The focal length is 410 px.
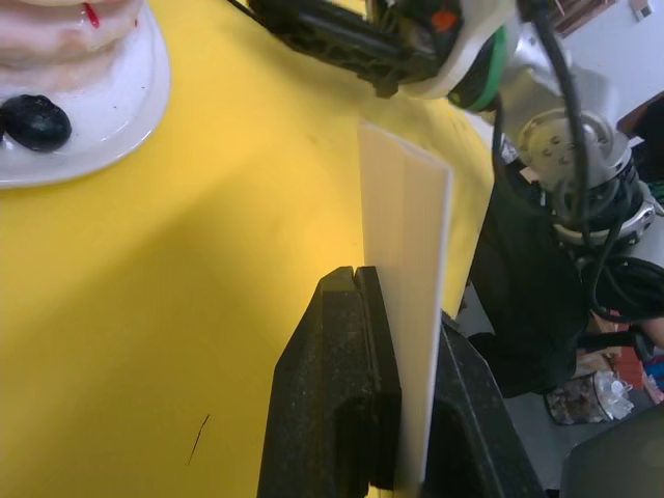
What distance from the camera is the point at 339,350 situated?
64 millimetres

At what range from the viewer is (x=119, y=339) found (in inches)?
4.26

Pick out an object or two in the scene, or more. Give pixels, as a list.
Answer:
- box [409, 292]

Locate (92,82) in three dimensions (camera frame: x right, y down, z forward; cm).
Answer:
(-7.0, -4.7, 11.6)

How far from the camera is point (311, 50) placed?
196 millimetres

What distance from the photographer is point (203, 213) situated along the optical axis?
0.473 feet

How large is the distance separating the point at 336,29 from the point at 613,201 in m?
0.210

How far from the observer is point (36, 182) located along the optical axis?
0.326 ft

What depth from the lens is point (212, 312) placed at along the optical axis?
0.130m

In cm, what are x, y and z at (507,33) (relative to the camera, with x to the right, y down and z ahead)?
(9.1, -11.3, 21.5)

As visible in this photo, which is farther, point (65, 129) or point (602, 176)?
point (602, 176)

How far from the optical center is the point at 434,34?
0.646 ft

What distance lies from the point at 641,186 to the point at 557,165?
0.071 metres

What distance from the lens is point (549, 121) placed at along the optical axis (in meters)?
0.243

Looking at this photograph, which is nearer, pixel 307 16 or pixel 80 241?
pixel 80 241

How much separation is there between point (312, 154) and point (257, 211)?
5.5 centimetres

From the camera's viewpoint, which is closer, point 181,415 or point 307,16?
point 181,415

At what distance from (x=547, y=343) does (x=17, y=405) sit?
986mm
